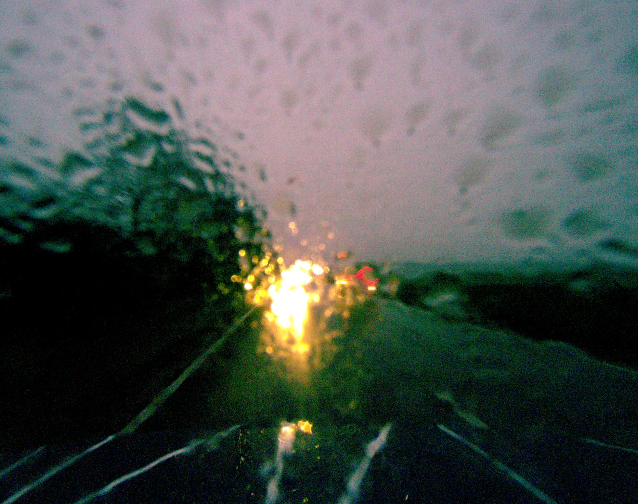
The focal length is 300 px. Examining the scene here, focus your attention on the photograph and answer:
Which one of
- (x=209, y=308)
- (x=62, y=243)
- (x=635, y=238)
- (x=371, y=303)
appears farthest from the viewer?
(x=209, y=308)

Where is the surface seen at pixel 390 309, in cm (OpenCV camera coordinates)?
(310, 255, 1335)

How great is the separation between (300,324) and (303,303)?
19.3 ft

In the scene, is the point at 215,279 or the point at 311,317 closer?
the point at 311,317

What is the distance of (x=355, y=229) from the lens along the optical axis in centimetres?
264

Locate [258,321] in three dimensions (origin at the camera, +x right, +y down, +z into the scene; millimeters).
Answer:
(-2131, 2389, 9938)

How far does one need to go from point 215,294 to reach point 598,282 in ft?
174

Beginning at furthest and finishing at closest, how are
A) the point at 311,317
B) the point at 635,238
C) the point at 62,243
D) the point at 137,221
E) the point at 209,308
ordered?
the point at 137,221, the point at 209,308, the point at 311,317, the point at 62,243, the point at 635,238

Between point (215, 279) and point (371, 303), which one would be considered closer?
point (371, 303)

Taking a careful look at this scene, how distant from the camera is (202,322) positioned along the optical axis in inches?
435

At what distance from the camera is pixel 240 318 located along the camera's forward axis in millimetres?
11153

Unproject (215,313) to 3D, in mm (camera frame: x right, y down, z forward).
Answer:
(-5110, 2990, 13887)

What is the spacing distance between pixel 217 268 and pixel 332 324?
28.7 meters

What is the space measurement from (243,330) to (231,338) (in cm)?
113

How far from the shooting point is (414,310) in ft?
42.6

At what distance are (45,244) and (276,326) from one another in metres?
6.86

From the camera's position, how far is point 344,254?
2561 millimetres

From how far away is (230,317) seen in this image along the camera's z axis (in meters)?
11.3

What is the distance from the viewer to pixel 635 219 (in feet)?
6.11

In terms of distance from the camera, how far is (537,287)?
3895 cm

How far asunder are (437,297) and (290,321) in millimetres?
21458

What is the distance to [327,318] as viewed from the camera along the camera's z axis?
33.8 feet

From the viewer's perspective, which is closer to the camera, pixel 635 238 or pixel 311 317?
pixel 635 238
